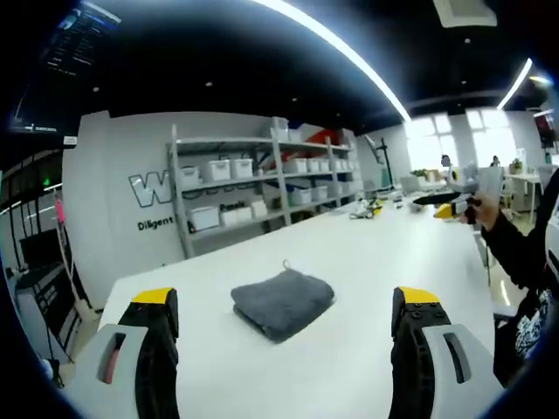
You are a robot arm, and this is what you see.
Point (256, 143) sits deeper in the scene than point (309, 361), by two hundred forty-three centimetres.
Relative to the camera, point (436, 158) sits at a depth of three hundred ninety-six centimetres.
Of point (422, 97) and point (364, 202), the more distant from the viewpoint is point (422, 97).
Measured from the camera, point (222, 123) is two hundred eighty-three centimetres away.
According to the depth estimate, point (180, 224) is two hundred twenty-seven centimetres from the camera.
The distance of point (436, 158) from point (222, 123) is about five hundred seventy-two centimetres.
